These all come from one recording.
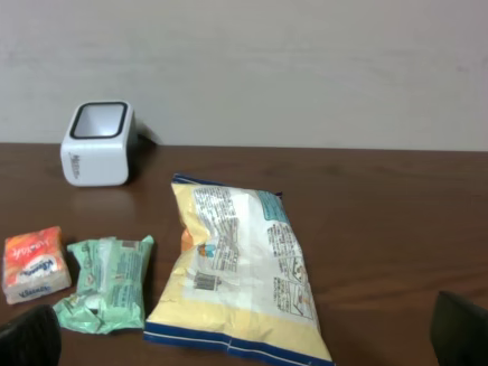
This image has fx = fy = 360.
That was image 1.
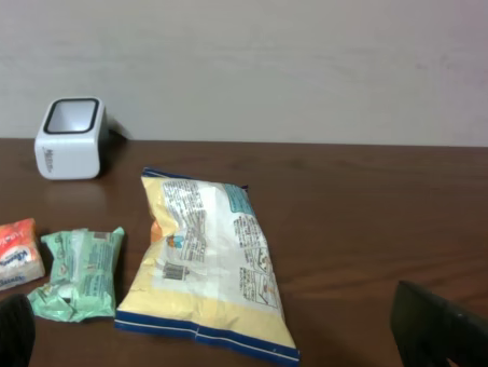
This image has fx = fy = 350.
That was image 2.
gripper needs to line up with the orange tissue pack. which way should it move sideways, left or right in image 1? left
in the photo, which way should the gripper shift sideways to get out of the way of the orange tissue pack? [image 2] right
